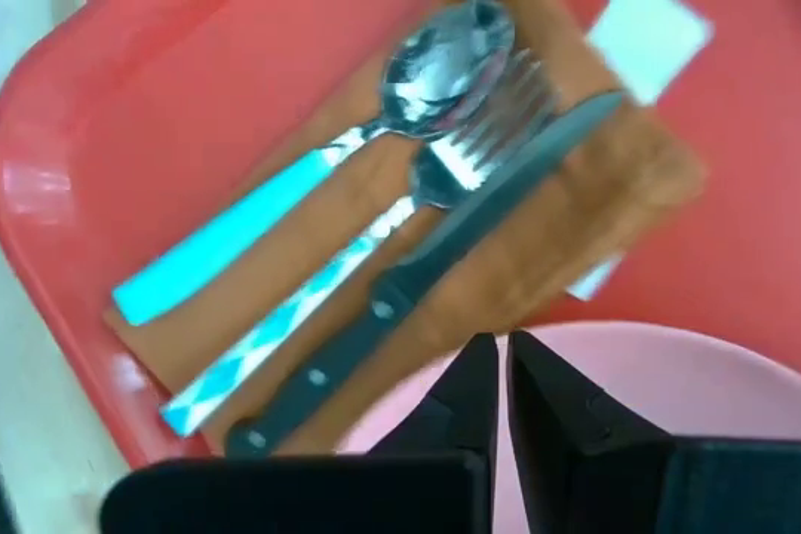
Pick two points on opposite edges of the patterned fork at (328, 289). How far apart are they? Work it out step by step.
True span ≈ 20.8 cm
Edges: (183, 435), (543, 76)
Span in the image = √((543 - 183)² + (435 - 76)²) = 508 px
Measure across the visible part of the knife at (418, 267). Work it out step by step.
True span ≈ 1.6 cm
Edges: (406, 255), (435, 284)
Span in the image = √((435 - 406)² + (284 - 255)²) = 41 px
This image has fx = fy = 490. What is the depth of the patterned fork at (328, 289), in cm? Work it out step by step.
Distance = focal length · true span / span in the image = 490 · 20.8 / 508 = 20.1 cm
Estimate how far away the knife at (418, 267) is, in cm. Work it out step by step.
Distance = focal length · true span / span in the image = 490 · 1.6 / 41 = 19.1 cm
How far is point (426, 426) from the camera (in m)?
0.063
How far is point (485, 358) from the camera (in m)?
0.088
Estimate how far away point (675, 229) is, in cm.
18.6
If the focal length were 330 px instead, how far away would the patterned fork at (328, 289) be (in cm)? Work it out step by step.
Distance = focal length · true span / span in the image = 330 · 20.8 / 508 = 13.5 cm
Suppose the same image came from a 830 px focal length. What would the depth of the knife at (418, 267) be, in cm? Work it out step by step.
Distance = focal length · true span / span in the image = 830 · 1.6 / 41 = 32.4 cm
